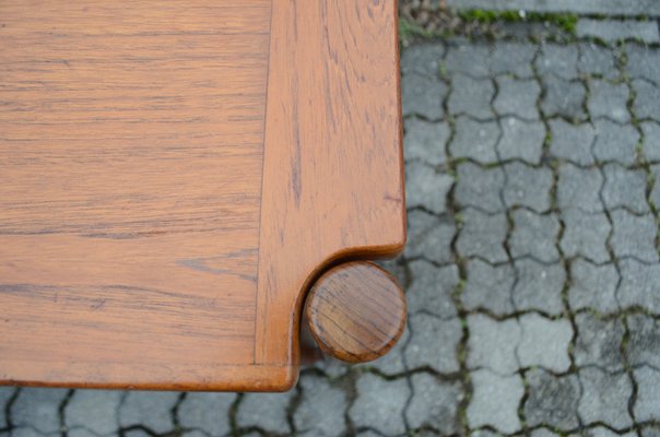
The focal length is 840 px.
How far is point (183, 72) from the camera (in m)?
1.115
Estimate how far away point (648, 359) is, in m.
1.583
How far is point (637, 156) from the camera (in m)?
1.700
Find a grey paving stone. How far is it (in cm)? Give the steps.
Location: (492, 409)
Opposite edges: (490, 370), (501, 432)
Size in pixels = sqrt((501 - 490)^2 + (432 - 370)^2) = 63 px
Actual size ≈ 11.5 cm
Depth = focal length * actual size / size in pixels = 840 * 11.5 / 63 = 153.3 cm
